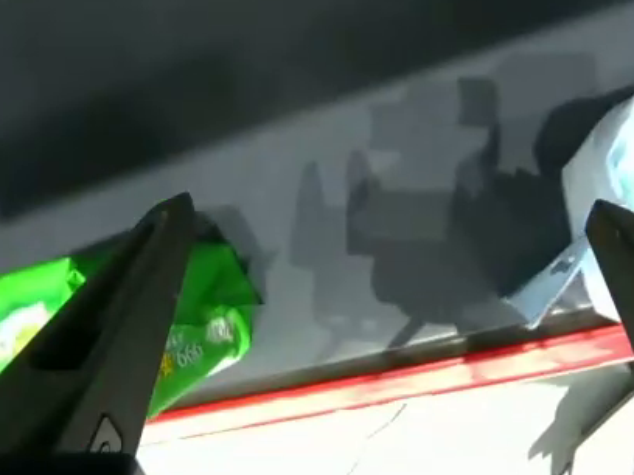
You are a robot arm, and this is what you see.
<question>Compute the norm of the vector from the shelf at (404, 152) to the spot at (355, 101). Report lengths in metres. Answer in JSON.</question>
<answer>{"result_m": 0.041}</answer>
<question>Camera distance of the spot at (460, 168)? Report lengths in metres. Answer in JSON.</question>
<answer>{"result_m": 0.250}</answer>
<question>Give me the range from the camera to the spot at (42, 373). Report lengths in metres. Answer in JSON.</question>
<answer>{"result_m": 0.083}</answer>
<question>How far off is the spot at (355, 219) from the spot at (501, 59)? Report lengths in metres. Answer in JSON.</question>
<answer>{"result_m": 0.109}</answer>
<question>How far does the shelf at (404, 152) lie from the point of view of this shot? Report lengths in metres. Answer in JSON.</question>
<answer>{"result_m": 0.261}</answer>
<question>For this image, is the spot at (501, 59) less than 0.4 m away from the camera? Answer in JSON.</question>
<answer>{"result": true}</answer>
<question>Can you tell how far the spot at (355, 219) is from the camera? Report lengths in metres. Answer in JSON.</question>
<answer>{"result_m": 0.265}</answer>
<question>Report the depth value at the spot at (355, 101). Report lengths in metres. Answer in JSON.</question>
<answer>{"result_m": 0.275}</answer>
